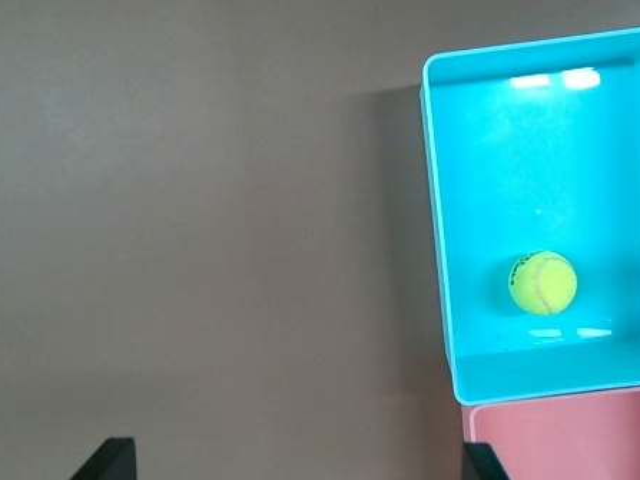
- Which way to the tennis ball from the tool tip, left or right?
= right
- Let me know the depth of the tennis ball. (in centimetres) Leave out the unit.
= 54.4
